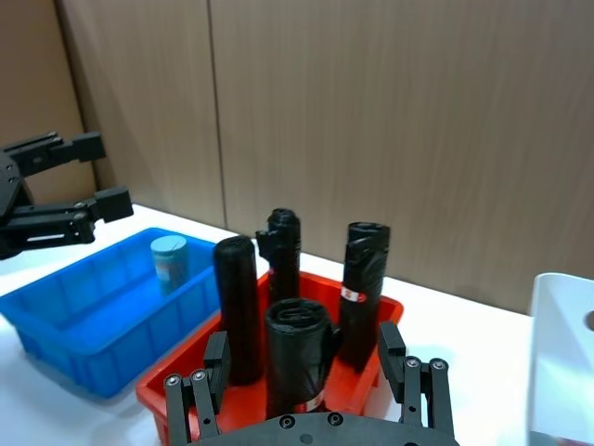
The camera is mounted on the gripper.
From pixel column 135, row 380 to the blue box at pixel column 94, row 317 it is 0.142 metres.
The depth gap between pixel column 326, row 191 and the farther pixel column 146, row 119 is 0.138 metres.
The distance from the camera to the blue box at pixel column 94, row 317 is 0.494 metres.
